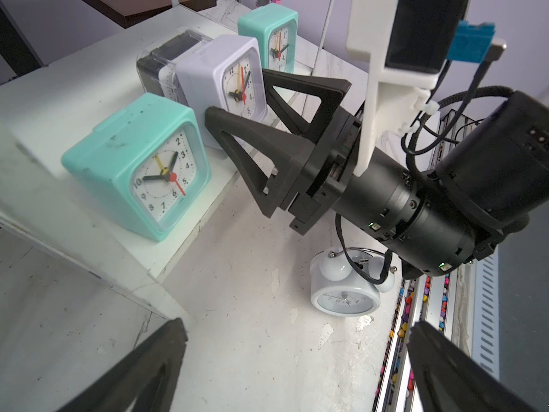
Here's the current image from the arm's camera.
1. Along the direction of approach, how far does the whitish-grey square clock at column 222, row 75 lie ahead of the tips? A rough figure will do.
10 cm.
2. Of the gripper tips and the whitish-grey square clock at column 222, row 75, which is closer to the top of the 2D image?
The whitish-grey square clock at column 222, row 75.
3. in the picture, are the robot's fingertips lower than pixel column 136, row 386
No.
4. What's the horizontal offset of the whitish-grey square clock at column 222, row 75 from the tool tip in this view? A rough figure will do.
5 cm left.
